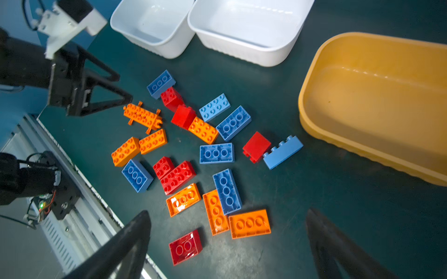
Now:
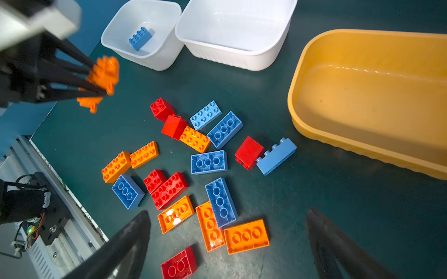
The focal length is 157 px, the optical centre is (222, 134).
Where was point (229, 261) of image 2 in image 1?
[232, 244]
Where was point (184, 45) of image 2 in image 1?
[195, 34]
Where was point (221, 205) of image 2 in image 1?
[227, 194]
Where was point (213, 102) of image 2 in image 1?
[223, 94]
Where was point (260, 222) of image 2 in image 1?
[263, 212]
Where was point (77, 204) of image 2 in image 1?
[87, 184]
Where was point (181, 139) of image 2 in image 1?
[190, 129]
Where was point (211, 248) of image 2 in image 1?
[216, 232]
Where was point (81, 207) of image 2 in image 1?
[91, 187]
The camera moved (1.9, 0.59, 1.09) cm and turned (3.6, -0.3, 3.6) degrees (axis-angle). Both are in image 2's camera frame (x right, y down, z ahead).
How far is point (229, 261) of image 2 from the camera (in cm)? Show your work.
Same point in image 1: (232, 244)
Lens distortion: small, but non-square pixels can throw off triangulation
Depth ~ 24.7 cm
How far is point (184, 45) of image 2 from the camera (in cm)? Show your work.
Same point in image 1: (195, 34)
Lens distortion: small, but non-square pixels can throw off triangulation
Depth ~ 43.0 cm
